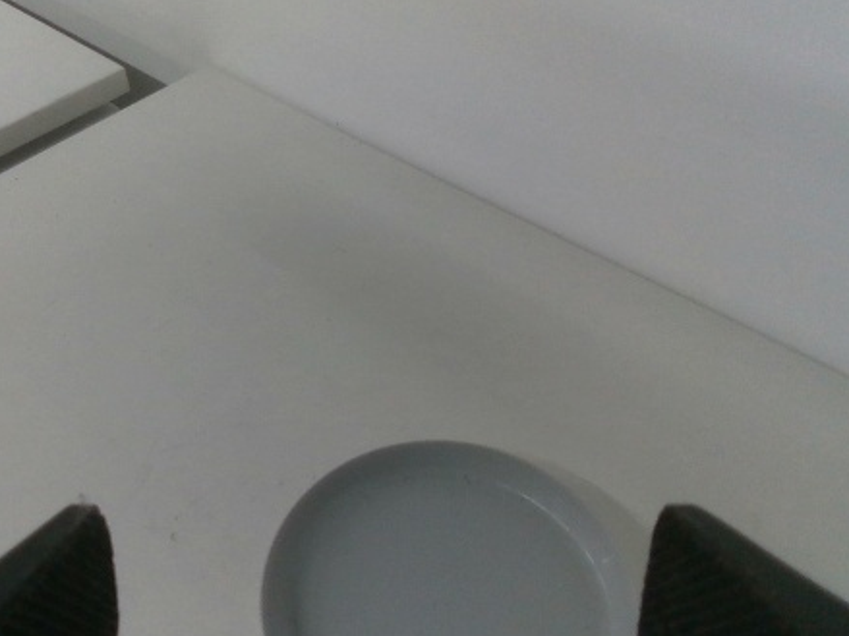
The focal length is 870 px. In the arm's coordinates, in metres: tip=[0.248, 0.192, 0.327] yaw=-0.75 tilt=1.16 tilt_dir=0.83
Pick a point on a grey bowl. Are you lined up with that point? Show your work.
Grey bowl: pixel (449, 575)
Where the gripper would land if it went straight down: below the picture
Offset right in the picture ~ 0.045 m
Offset up in the picture ~ 0.195 m
Picture right, in the arm's axes = (cos(yaw), sin(yaw)) = (cos(-0.75), sin(-0.75)) = (0.732, -0.682)
Picture up, in the arm's axes = (-sin(yaw), cos(yaw)) = (0.682, 0.732)
Move = offset right * picture right + offset up * picture up = 0.045 * (0.732, -0.682) + 0.195 * (0.682, 0.732) = (0.166, 0.112) m
New position = tip + move = (0.248, 0.192) + (0.166, 0.112) = (0.414, 0.304) m
Distance to move = sqrt(0.166**2 + 0.112**2) = 0.200 m
Lined up (within 0.02 m)? 0.200 >= 0.02, so no
